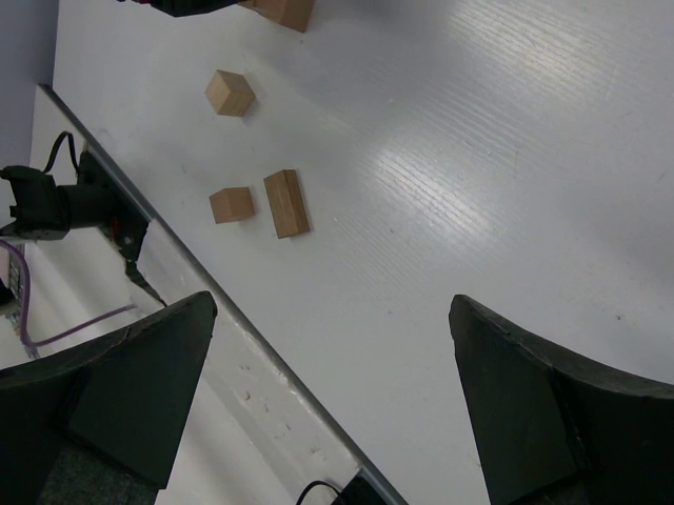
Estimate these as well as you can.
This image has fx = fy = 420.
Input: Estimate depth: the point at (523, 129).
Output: 10.3 inches.
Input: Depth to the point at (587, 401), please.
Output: 2.5 inches.
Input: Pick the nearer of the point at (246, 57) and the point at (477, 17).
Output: The point at (477, 17).
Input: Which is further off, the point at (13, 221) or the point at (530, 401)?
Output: The point at (13, 221).
